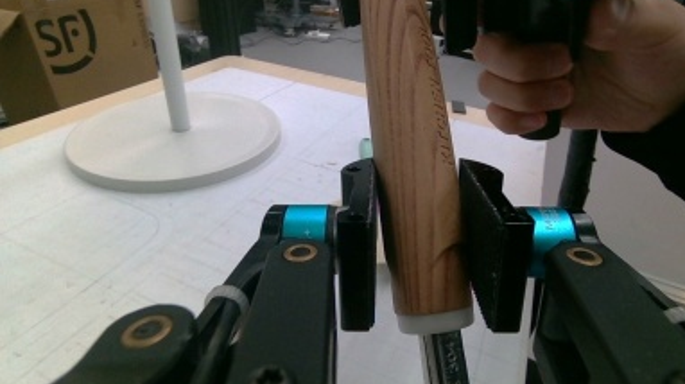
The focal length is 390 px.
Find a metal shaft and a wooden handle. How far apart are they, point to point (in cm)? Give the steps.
Metal shaft: at (442, 365), depth ≈ 7.6 cm
Wooden handle: at (404, 92), depth ≈ 8.4 cm
Offset across the image ≈ 5.6 cm
Depth offset = 8.4 - 7.6 = 0.8 cm
Distance = sqrt(offset across the image^2 + depth offset^2) = sqrt(5.6^2 + 0.8^2) = 5.7 cm
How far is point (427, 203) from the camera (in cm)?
7.8
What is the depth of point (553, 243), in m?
0.074
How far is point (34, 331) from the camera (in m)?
0.225
